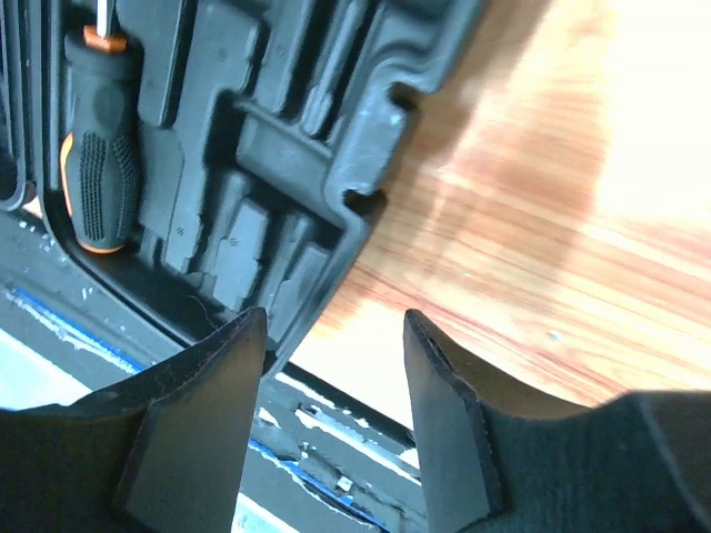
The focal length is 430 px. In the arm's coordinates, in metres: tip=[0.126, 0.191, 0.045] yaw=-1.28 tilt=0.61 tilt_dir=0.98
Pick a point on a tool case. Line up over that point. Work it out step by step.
Tool case: pixel (278, 110)
Spot straight below the gripper: (370, 282)
Offset right in the image ≈ -0.022 m
Offset up in the image ≈ 0.068 m
Image right, in the arm's axes = (cos(yaw), sin(yaw)) = (cos(-1.28), sin(-1.28)) = (0.287, -0.958)
Image up, in the arm's axes = (-sin(yaw), cos(yaw)) = (0.958, 0.287)
Move = offset right × image right + offset up × image up = -0.022 × (0.287, -0.958) + 0.068 × (0.958, 0.287) = (0.059, 0.041) m
New position = tip + move = (0.126, 0.191) + (0.059, 0.041) = (0.185, 0.232) m
Length of the move = √(0.059² + 0.041²) = 0.072 m
Lined up before moving (within 0.02 m)? 0.072 ≥ 0.02, so no
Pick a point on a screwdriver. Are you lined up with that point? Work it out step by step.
Screwdriver: pixel (100, 166)
Spot straight below the gripper: (370, 282)
Offset right in the image ≈ -0.108 m
Offset up in the image ≈ 0.045 m
Image right, in the arm's axes = (cos(yaw), sin(yaw)) = (cos(-1.28), sin(-1.28)) = (0.287, -0.958)
Image up, in the arm's axes = (-sin(yaw), cos(yaw)) = (0.958, 0.287)
Move = offset right × image right + offset up × image up = -0.108 × (0.287, -0.958) + 0.045 × (0.958, 0.287) = (0.012, 0.116) m
New position = tip + move = (0.126, 0.191) + (0.012, 0.116) = (0.138, 0.307) m
Length of the move = √(0.012² + 0.116²) = 0.117 m
Lined up (within 0.02 m)? 0.117 ≥ 0.02, so no
